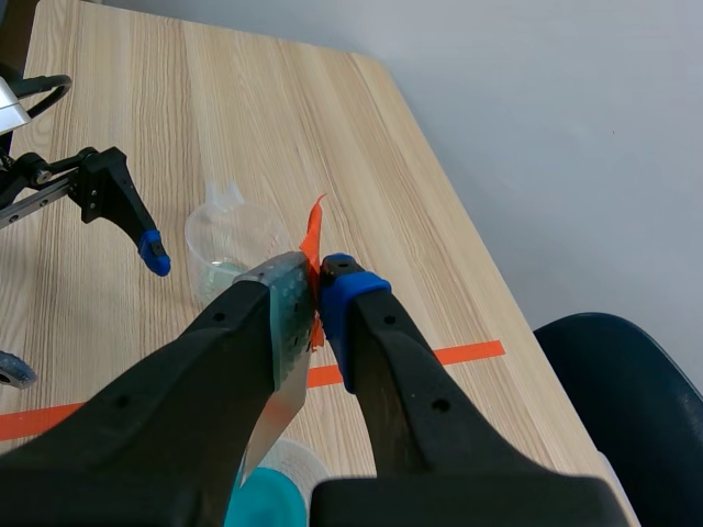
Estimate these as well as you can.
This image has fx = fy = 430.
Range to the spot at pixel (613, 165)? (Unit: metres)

0.886

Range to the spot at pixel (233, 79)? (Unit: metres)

0.689

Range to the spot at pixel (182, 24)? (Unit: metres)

0.733

